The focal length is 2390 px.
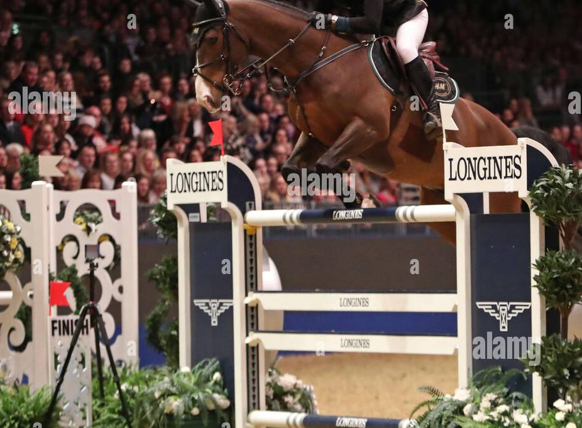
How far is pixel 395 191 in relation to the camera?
26409 mm

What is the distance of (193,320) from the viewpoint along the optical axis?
13.1m

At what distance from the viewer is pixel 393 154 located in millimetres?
13221

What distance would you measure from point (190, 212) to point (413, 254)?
10.5m

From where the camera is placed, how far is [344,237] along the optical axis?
74.9 ft

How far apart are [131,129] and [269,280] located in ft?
35.3

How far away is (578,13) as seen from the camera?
39.0 m

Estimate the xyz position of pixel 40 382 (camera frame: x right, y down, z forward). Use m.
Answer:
(-1.46, 0.98, 13.93)

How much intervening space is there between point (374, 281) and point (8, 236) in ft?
30.3

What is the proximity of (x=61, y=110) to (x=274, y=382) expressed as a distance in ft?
32.0

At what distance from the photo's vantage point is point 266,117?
25.5 m

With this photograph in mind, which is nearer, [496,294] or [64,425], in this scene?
[496,294]

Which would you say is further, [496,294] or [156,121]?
[156,121]

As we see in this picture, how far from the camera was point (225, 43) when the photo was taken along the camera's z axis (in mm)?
12287

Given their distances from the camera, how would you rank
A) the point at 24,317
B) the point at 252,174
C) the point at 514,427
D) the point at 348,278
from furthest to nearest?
the point at 348,278
the point at 24,317
the point at 252,174
the point at 514,427

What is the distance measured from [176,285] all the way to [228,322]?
3.94 ft

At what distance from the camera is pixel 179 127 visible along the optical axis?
24048mm

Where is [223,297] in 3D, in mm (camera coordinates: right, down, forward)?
(-360, 445, 12716)

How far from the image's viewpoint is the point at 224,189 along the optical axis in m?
12.6

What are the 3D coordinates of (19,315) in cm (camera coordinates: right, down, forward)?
(-170, 64, 1491)

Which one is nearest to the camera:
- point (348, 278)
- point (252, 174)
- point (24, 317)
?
point (252, 174)

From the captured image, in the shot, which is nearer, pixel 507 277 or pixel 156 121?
pixel 507 277

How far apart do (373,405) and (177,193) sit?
3854 mm
